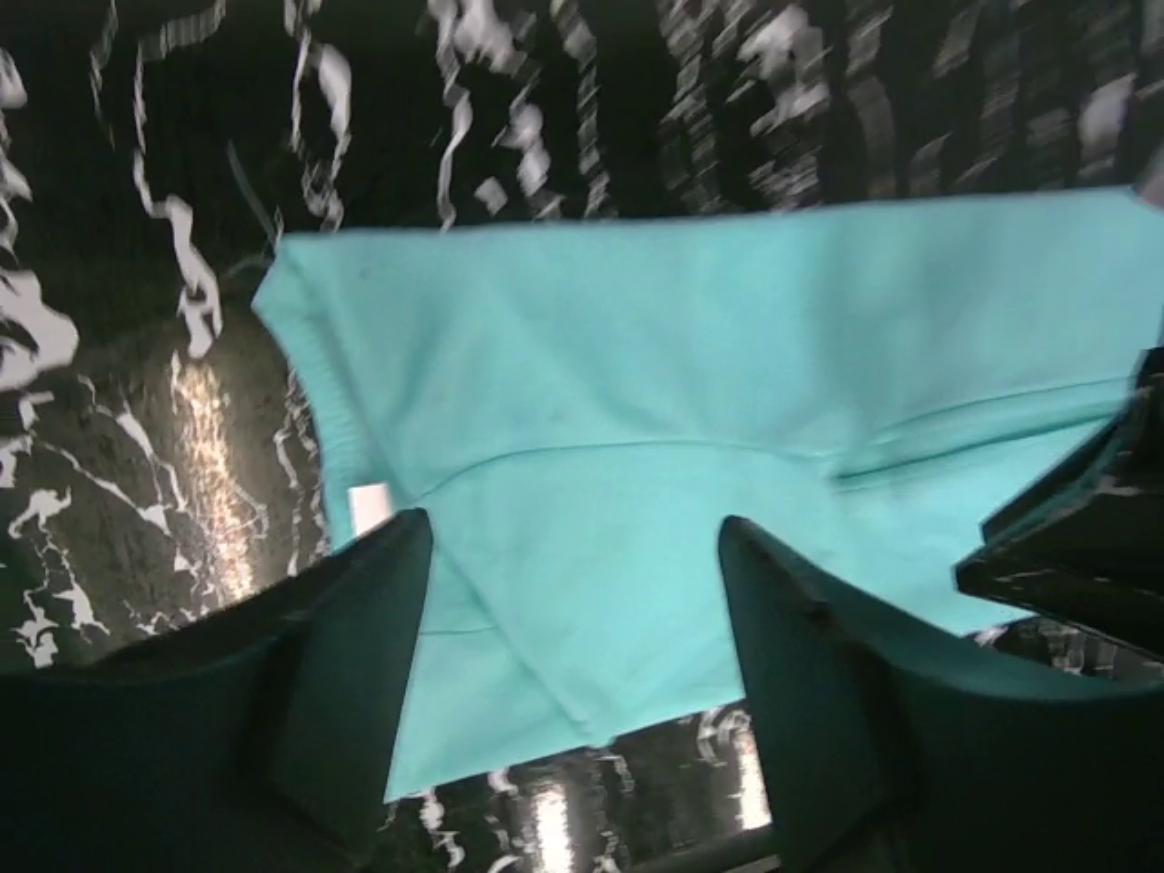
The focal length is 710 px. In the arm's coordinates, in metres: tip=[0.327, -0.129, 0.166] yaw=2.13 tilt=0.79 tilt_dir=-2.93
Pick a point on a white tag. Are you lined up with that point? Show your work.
White tag: at (370, 504)
Spot straight below the gripper: (465, 445)
Error right in the picture ≈ -0.037 m
Error up in the picture ≈ -0.022 m
Picture right, in the arm's axes = (cos(yaw), sin(yaw)) = (cos(2.13), sin(2.13)) = (-0.531, 0.848)
Picture up, in the arm's axes = (-sin(yaw), cos(yaw)) = (-0.848, -0.531)
Move = error right × picture right + error up × picture up = -0.037 × (-0.531, 0.848) + (-0.022) × (-0.848, -0.531) = (0.038, -0.020) m
Target = tip + move = (0.327, -0.129) + (0.038, -0.020) = (0.365, -0.149) m
Length of the move = √(0.038² + (-0.020)²) = 0.043 m
Lined up (within 0.02 m)? 0.043 ≥ 0.02, so no
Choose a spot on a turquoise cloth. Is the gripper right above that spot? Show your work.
Turquoise cloth: at (850, 377)
Spot straight below the gripper: (465, 445)
Error right in the picture ≈ 0.176 m
Error up in the picture ≈ 0.027 m
Picture right, in the arm's axes = (cos(yaw), sin(yaw)) = (cos(2.13), sin(2.13)) = (-0.531, 0.848)
Picture up, in the arm's axes = (-sin(yaw), cos(yaw)) = (-0.848, -0.531)
Move = error right × picture right + error up × picture up = 0.176 × (-0.531, 0.848) + 0.027 × (-0.848, -0.531) = (-0.116, 0.135) m
Target = tip + move = (0.327, -0.129) + (-0.116, 0.135) = (0.211, 0.006) m
Length of the move = √((-0.116)² + 0.135²) = 0.178 m
Lined up (within 0.02 m)? 0.178 ≥ 0.02, so no
